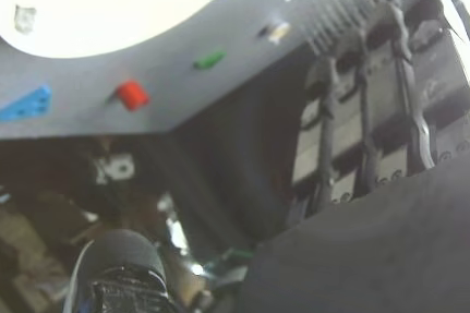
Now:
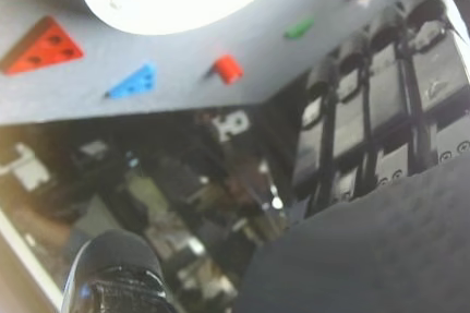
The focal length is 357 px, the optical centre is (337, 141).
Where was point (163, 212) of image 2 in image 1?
[37, 256]
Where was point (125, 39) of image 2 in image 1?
[23, 61]
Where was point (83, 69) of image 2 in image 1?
out of view
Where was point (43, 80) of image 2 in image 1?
out of view
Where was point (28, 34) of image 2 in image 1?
out of view
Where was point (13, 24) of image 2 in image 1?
out of view
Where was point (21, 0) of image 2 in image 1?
out of view
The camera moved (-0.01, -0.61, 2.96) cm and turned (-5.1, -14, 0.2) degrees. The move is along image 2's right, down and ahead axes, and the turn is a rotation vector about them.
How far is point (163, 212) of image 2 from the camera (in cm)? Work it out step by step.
In image 1: (37, 256)
Lens distortion: small
Corrected for the turn = (37, 256) rotated by (5.1, 14, -0.2) degrees = (167, 208)
Shift in x = 167 - 163 = 4 px, too small to triangulate
Depth by eye ≈ 214.1 cm
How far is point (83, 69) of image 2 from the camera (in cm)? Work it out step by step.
In image 1: out of view, so can't triangulate
Depth by eye ≈ 30.1 cm
